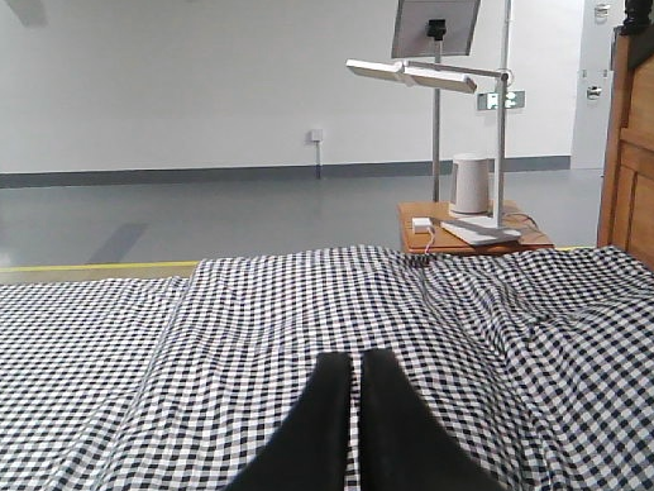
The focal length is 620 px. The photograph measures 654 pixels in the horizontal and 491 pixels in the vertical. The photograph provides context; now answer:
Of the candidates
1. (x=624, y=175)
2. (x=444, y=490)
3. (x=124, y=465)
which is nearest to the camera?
(x=444, y=490)

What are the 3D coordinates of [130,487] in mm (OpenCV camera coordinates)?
(-219, 272, 724)

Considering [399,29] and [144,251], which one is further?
[144,251]

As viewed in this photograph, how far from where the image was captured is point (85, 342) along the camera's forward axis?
4.068 ft

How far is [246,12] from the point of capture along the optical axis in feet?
14.102

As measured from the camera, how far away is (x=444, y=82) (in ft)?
4.710

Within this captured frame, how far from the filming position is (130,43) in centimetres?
436.9

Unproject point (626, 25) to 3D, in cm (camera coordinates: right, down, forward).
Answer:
(65.3, -47.8, 134.6)

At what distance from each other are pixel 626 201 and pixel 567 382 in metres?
0.739

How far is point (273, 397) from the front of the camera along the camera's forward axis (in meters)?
0.874

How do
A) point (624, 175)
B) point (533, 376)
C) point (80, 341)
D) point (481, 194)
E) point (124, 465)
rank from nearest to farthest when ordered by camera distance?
point (124, 465) < point (533, 376) < point (80, 341) < point (624, 175) < point (481, 194)

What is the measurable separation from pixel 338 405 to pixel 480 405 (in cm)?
79.4

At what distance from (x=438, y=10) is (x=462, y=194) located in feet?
2.212

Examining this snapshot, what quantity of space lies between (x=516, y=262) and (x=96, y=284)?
39.11 inches

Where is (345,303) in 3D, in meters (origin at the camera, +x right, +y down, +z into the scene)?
(0.037, 0.106, 1.145)

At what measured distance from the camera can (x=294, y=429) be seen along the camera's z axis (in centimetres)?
8.8

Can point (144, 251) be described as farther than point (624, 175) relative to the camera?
Yes

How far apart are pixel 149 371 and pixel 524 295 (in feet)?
2.383

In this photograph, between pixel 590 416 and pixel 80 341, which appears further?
pixel 80 341

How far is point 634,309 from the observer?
3.018 ft

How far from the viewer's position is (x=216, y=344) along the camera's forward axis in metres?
1.065

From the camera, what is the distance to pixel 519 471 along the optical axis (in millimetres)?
755

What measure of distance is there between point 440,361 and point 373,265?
40.6cm
